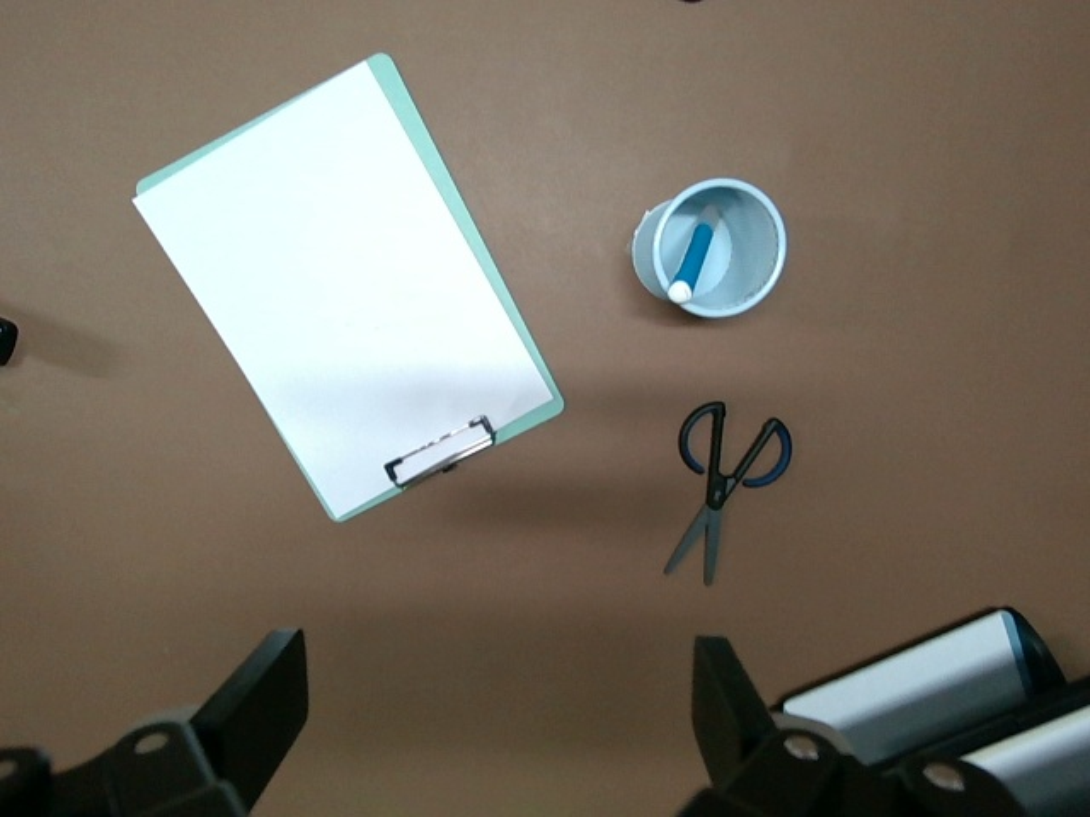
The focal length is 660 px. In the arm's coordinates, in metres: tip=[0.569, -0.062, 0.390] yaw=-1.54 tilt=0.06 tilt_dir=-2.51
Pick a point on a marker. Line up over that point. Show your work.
Marker: pixel (692, 259)
Where the gripper would land: (515, 407)
Gap right in the picture ≈ 0.123 m
Gap up in the picture ≈ 0.112 m
Picture right, in the arm's axes = (cos(yaw), sin(yaw)) = (cos(-1.54), sin(-1.54)) = (0.031, -1.000)
Picture up, in the arm's axes = (-sin(yaw), cos(yaw)) = (1.000, 0.031)
Move = gap right × picture right + gap up × picture up = 0.123 × (0.031, -1.000) + 0.112 × (1.000, 0.031) = (0.116, -0.120) m
Goal = tip + move = (0.569, -0.062) + (0.116, -0.120) = (0.685, -0.182) m
Distance to move = √(0.116² + (-0.120)²) = 0.167 m
Lined up before the move (within 0.02 m)? 0.167 ≥ 0.02, so no
